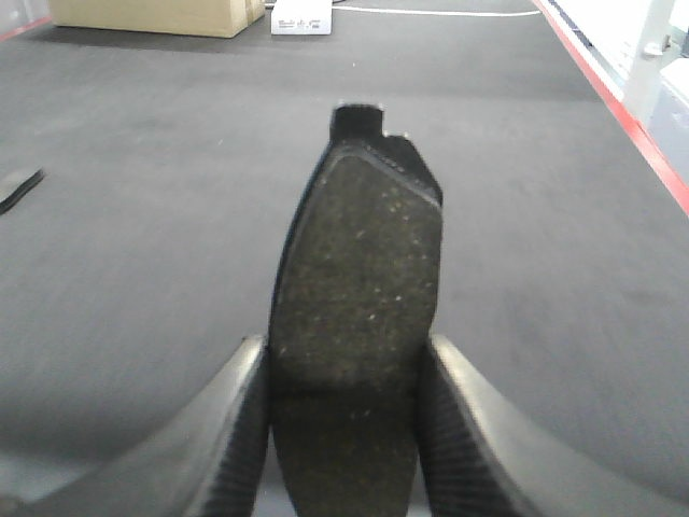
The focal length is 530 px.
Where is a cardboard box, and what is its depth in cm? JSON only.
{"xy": [223, 18], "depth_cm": 119.9}
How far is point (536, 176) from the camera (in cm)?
69.9
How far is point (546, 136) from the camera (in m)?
0.80
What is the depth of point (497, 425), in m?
0.09
